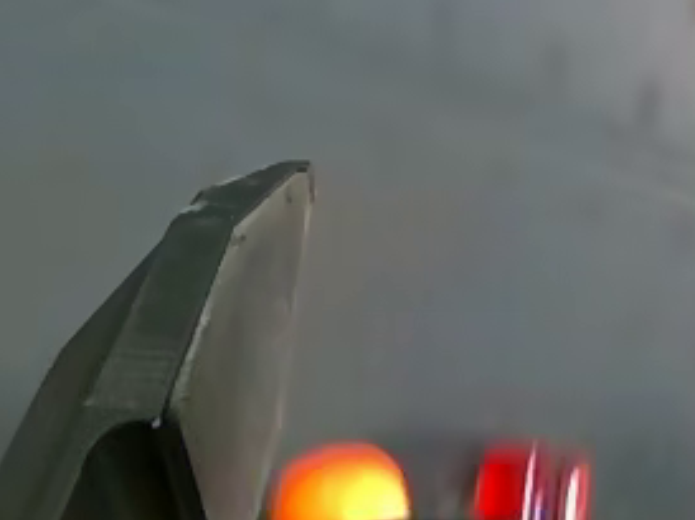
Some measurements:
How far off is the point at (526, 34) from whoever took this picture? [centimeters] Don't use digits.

Eighteen centimetres

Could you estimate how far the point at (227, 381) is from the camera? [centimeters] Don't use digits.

Ten centimetres

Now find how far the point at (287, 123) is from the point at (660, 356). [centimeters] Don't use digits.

Eleven centimetres

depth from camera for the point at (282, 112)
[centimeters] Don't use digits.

Eighteen centimetres

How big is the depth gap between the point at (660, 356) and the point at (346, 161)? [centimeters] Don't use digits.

Five centimetres

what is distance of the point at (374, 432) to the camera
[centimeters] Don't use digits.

Twenty-two centimetres

